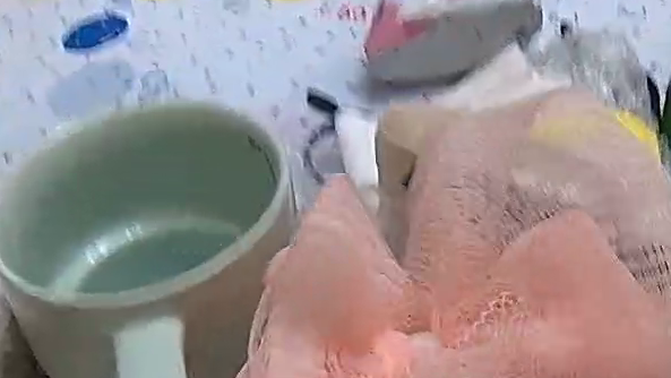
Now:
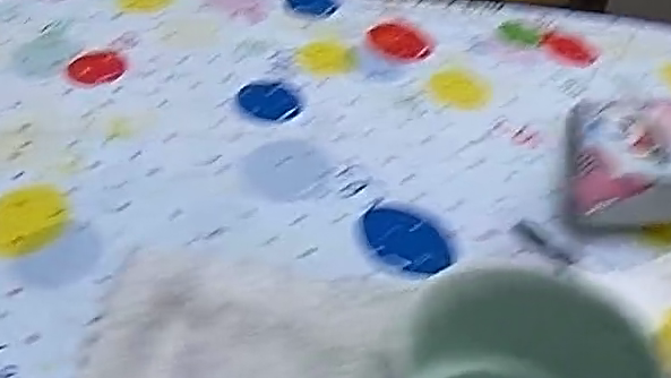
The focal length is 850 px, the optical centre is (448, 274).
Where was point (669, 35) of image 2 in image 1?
out of view
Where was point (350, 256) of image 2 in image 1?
hidden
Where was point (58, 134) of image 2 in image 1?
out of view
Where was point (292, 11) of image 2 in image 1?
out of view
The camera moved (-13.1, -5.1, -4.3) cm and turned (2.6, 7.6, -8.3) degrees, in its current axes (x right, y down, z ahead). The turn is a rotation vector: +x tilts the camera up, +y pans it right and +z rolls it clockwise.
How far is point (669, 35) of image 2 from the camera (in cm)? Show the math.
Same point in image 1: out of view, so can't triangulate
Depth ≈ 63.0 cm
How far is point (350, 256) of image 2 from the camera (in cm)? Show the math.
Same point in image 1: hidden, so can't triangulate
Depth ≈ 36.6 cm
